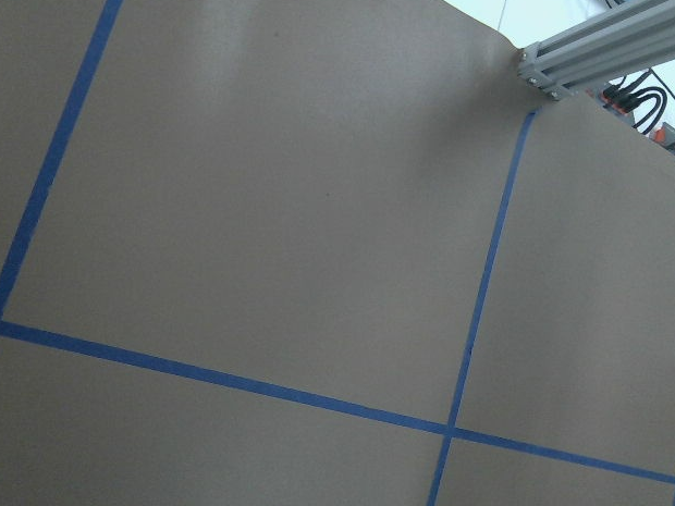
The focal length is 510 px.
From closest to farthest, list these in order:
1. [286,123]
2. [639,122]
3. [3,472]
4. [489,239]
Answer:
1. [3,472]
2. [286,123]
3. [489,239]
4. [639,122]

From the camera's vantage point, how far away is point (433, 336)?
491mm

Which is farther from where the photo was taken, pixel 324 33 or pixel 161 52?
pixel 324 33

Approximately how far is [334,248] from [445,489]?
265mm

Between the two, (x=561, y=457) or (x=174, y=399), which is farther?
(x=561, y=457)

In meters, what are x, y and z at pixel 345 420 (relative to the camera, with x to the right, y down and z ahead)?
(0.007, 0.149, 0.450)

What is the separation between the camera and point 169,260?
38.7cm

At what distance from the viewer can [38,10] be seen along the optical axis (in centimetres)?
35.1

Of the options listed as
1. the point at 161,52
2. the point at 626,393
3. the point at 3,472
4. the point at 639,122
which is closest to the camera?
the point at 3,472

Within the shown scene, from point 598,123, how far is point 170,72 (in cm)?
47.7

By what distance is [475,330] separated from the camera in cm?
51.3

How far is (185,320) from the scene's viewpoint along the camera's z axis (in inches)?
15.42

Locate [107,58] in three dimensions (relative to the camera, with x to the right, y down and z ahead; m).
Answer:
(-0.168, -0.142, 0.369)

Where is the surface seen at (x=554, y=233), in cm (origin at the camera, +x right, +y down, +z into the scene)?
(24.0, -2.2, 56.0)

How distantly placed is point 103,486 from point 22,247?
0.596 feet

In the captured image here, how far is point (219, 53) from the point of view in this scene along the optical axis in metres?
0.404

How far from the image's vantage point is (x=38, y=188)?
0.350m

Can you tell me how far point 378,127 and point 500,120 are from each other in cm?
14.7

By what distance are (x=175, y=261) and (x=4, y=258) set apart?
11.2cm

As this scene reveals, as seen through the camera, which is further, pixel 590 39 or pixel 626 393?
pixel 626 393

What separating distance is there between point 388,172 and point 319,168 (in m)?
0.069

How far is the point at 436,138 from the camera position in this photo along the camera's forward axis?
1.617 ft

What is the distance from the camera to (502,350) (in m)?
0.529
